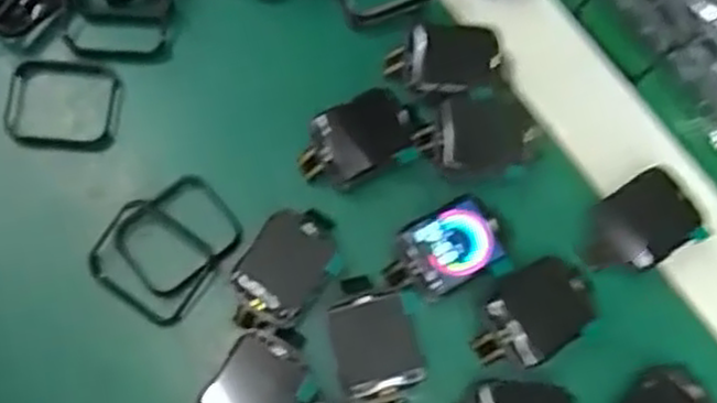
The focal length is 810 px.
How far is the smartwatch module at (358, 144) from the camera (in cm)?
33.4
